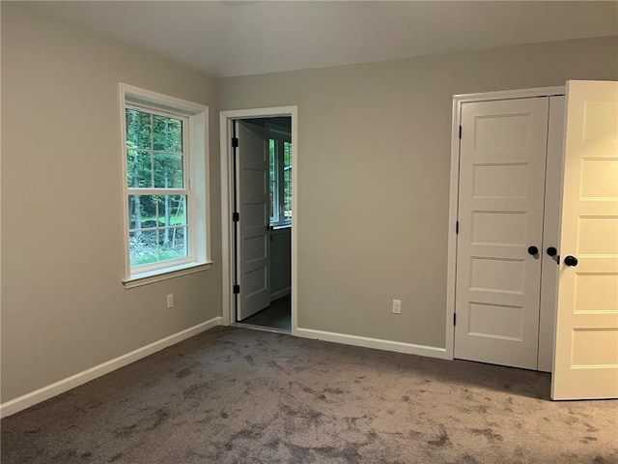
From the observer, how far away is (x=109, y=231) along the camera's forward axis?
3.24 meters

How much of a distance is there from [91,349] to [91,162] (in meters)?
1.31

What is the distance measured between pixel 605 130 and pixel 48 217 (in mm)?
3499

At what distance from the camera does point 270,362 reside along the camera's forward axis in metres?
3.51

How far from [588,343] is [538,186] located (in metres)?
1.12

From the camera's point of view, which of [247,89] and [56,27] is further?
[247,89]

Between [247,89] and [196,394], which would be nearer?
[196,394]

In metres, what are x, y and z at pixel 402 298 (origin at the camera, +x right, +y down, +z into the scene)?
(0.78, 0.56, 3.73)

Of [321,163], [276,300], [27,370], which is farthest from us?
[276,300]

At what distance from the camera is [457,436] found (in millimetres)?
2451

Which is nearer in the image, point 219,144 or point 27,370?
point 27,370

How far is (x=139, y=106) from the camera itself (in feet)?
11.8

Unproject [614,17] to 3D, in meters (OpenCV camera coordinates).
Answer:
(1.90, -1.33, 2.76)

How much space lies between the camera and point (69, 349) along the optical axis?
9.78 ft

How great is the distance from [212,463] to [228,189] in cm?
271

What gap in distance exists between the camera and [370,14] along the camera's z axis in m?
2.82

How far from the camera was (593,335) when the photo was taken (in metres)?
2.82

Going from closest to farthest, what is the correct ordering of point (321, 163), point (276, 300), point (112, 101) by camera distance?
point (112, 101), point (321, 163), point (276, 300)

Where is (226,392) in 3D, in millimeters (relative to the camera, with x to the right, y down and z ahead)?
(-551, 1073, 2963)

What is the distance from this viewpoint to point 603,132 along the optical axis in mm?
2711

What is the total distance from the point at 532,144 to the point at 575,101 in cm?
55

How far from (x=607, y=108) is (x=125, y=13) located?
303 centimetres

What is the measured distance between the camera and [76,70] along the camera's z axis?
2.93m
